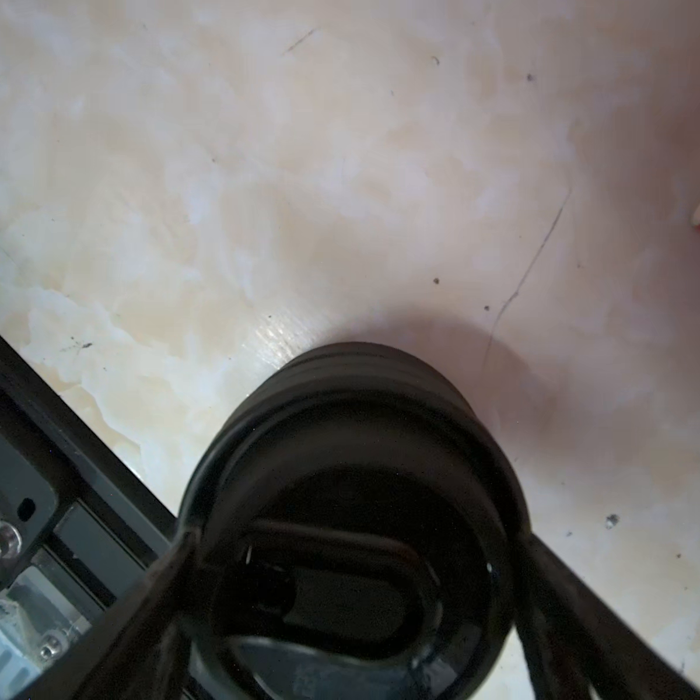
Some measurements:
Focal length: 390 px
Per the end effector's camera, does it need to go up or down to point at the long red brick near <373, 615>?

No long red brick in this image.

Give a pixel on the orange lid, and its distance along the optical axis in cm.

Orange lid not visible.

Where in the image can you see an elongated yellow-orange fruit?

Elongated yellow-orange fruit not found.

